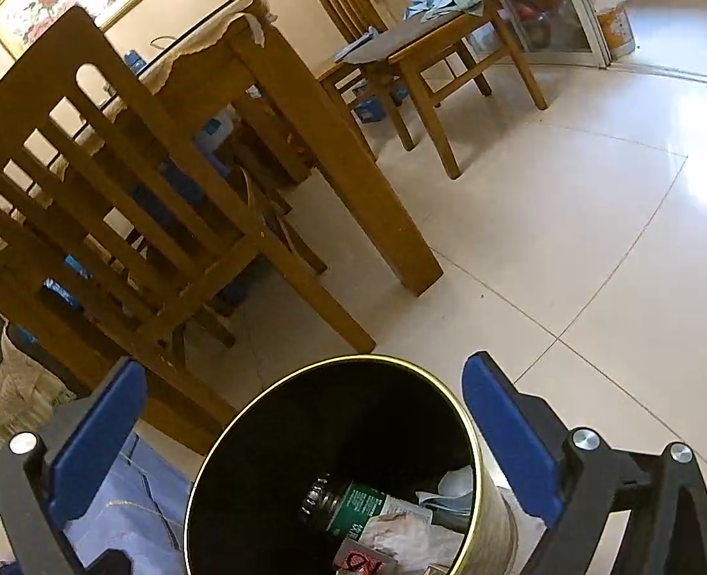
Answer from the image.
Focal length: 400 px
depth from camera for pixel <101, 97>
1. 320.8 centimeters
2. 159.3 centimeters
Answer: 2
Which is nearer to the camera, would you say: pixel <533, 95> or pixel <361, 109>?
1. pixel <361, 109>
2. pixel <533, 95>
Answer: 2
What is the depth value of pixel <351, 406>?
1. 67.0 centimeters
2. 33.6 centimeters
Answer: 2
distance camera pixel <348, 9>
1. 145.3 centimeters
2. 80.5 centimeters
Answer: 1
